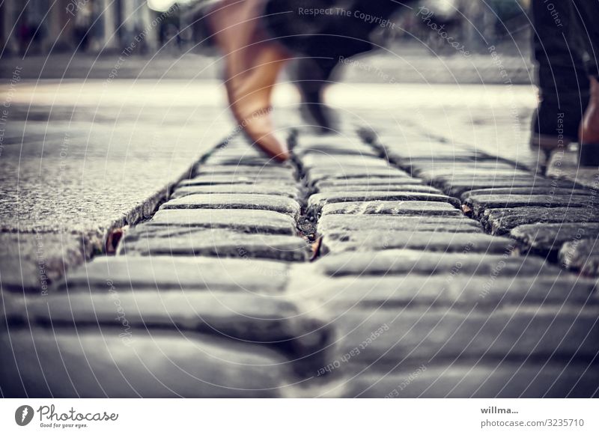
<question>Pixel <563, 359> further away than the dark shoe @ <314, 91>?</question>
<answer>nope</answer>
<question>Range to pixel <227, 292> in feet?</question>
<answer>roughly 4.2 feet</answer>
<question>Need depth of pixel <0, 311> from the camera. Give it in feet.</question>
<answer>roughly 4.2 feet</answer>
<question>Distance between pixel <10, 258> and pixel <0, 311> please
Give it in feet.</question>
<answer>roughly 0.4 feet</answer>
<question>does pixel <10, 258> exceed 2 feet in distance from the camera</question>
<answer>yep</answer>
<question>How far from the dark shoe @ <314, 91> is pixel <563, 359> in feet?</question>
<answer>roughly 4.7 feet</answer>
